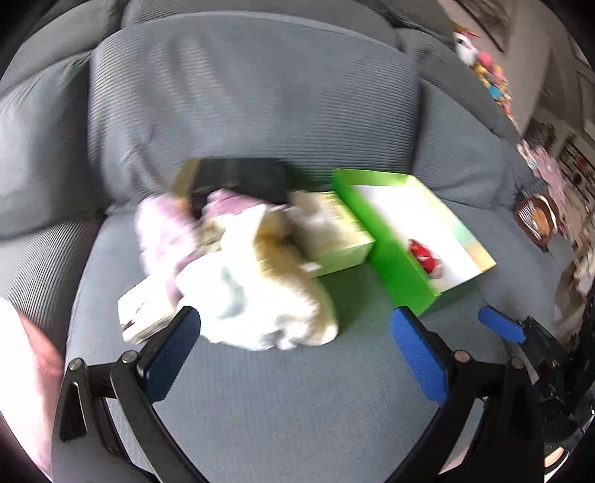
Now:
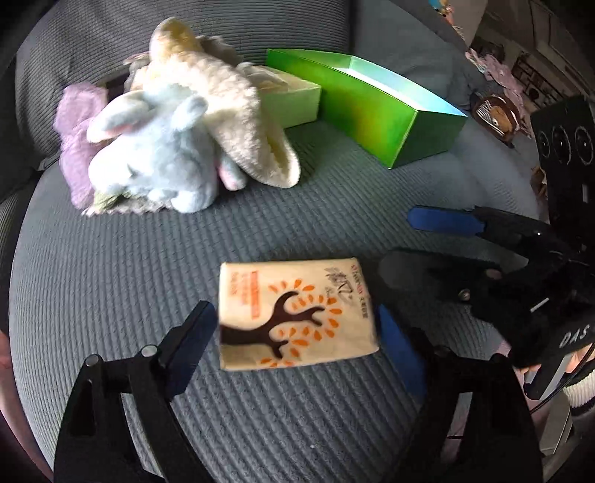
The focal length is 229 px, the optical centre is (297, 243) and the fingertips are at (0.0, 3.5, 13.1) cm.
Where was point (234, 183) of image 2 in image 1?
[285, 347]
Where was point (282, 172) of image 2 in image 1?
[320, 335]
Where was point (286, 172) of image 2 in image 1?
[323, 334]
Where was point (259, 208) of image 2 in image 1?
[297, 359]
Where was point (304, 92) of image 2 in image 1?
[354, 248]
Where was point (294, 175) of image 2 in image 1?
[331, 335]
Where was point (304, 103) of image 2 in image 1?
[352, 256]
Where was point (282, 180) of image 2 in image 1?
[320, 339]
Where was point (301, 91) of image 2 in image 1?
[352, 247]
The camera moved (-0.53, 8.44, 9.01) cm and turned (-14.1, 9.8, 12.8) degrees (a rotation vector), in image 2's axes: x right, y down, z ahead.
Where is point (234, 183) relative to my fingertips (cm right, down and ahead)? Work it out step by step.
In image 1: (285, 347)
Lens distortion: too large to triangulate
Depth by eye ≈ 12.6 cm
Right of the camera ≈ -3.7 cm
Down from the camera ≈ -3.5 cm
From the fingertips = (right, down, depth) - fingertips = (-3.7, -3.5, 12.6) - (0.0, 3.5, 13.1) = (-3.7, -7.0, -0.5) cm
Between the fingers? no
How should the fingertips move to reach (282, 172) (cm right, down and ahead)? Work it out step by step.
In image 1: (320, 335)
Lens distortion: too large to triangulate
Depth by eye ≈ 15.1 cm
Right of the camera = (x - centre x) · depth / focal length = (282 - 297) · 15.1 / 229 = -1.0 cm
Down from the camera = (y - centre y) · depth / focal length = (172 - 243) · 15.1 / 229 = -4.7 cm
From the fingertips = (right, down, depth) - fingertips = (-1.0, -4.7, 15.1) - (0.0, 3.5, 13.1) = (-1.0, -8.2, 2.0) cm
Between the fingers? no
